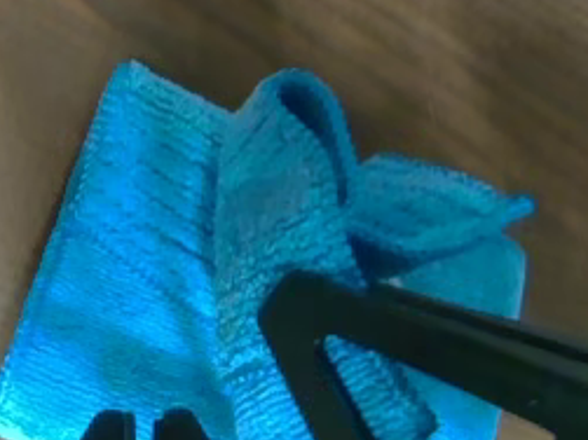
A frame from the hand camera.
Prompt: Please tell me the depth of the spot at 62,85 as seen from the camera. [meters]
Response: 0.228 meters

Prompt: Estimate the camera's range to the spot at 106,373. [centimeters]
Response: 22.1 centimeters

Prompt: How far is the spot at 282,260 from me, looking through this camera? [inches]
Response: 6.8 inches

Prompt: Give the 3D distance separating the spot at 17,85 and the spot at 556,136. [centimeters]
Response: 20.9 centimeters

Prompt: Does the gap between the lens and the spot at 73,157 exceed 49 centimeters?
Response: no

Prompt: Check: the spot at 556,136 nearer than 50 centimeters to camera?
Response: yes

